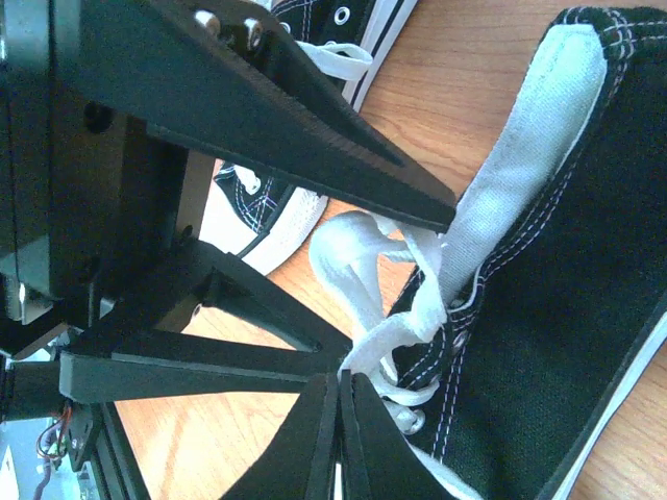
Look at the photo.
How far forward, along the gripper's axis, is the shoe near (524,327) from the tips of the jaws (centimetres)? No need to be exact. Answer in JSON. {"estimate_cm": 3}
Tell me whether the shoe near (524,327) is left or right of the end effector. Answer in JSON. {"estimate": "right"}
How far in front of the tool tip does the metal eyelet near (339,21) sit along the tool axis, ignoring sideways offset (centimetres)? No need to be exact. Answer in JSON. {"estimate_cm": 17}
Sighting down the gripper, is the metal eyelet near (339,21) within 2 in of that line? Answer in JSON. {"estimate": false}
